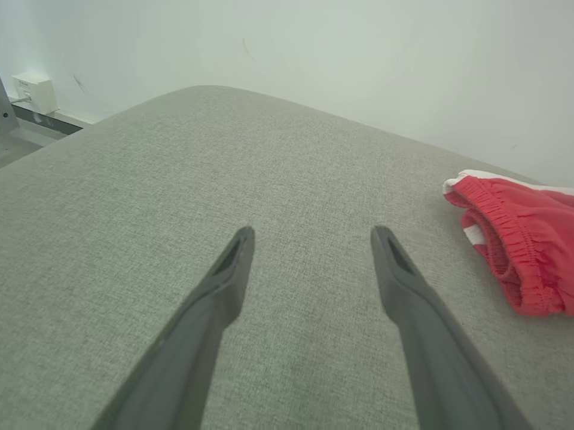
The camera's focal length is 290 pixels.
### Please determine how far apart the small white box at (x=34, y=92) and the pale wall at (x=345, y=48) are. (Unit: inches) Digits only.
31.5

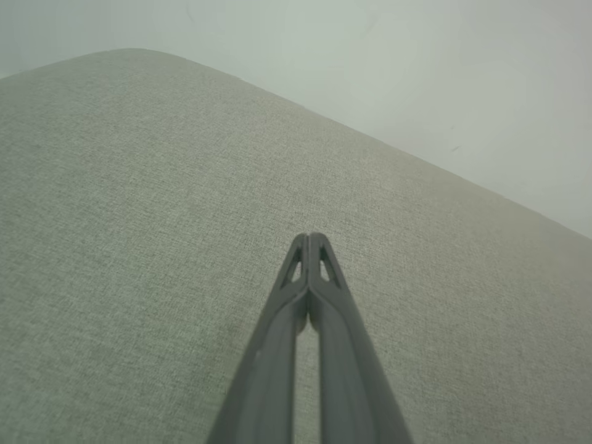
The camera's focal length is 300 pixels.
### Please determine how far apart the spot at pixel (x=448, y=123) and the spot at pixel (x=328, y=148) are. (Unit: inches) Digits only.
15.1

